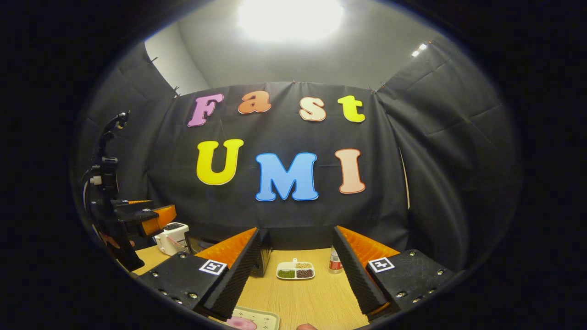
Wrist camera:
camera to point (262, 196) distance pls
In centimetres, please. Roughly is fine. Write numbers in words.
Seventy-five centimetres.
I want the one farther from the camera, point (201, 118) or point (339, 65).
Point (339, 65).
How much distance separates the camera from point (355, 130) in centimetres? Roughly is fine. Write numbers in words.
Ninety centimetres.
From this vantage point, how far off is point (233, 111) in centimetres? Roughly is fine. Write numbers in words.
Eighty-eight centimetres.
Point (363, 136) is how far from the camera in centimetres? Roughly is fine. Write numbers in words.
Eighty-nine centimetres.
